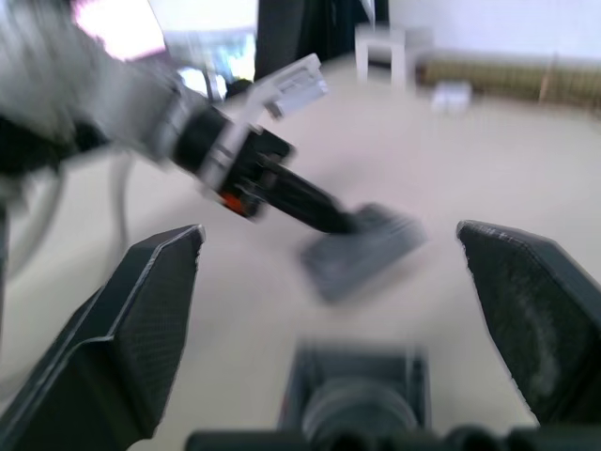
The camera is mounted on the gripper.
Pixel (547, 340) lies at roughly 66 mm from the camera.
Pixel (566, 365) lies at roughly 62 mm from the camera.
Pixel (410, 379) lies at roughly 177 mm from the camera.
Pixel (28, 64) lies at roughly 200 mm from the camera.
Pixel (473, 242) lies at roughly 96 mm from the camera.
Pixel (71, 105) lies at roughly 216 mm from the camera.
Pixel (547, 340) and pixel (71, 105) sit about 251 mm from each other.
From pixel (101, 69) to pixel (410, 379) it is 242 mm.
